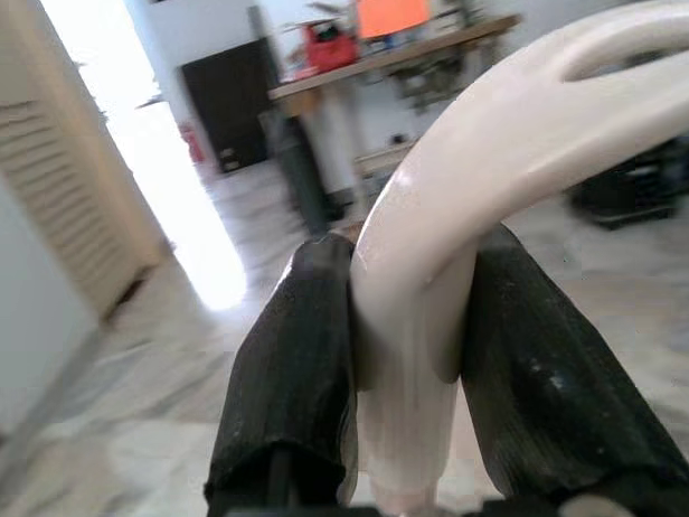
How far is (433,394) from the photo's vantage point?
0.083m

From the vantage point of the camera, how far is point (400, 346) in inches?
2.81

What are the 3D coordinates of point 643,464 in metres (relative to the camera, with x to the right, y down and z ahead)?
(0.049, 0.034, 0.073)

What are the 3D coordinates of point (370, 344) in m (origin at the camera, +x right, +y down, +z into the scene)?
(0.004, 0.014, 0.072)

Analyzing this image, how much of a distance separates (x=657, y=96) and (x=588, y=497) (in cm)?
6.6

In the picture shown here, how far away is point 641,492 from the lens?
7.1 centimetres

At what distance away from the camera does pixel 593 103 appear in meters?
0.075

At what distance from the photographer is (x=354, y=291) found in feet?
0.234

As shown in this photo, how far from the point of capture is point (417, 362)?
0.074 meters

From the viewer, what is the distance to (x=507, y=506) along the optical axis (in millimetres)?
72

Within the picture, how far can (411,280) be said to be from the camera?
0.208 ft

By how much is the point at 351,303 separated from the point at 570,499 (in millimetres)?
51

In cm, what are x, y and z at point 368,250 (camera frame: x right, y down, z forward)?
(0.4, -0.1, 6.9)

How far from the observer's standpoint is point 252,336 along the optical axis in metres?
0.073
